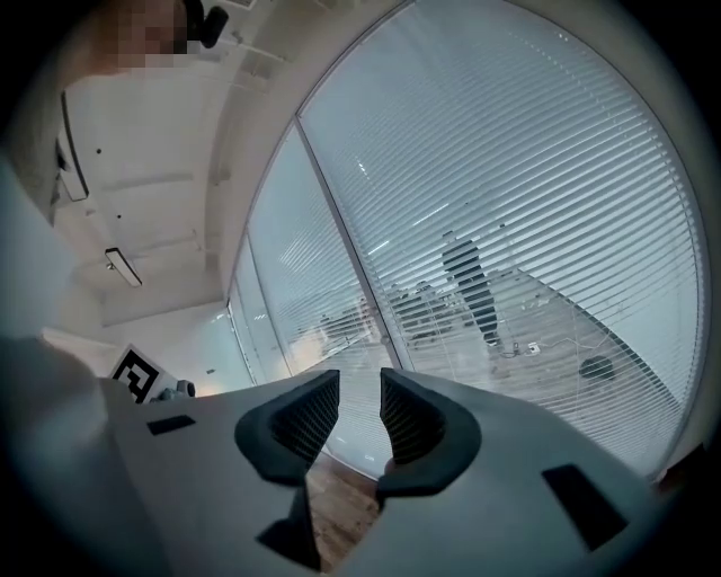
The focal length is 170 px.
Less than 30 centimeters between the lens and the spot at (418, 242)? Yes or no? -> No.
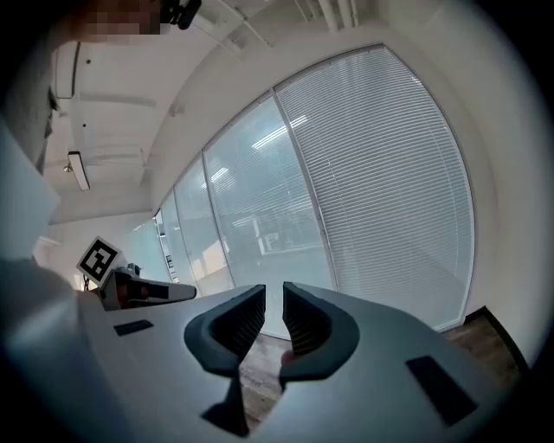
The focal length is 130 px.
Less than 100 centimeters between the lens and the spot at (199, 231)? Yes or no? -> No.
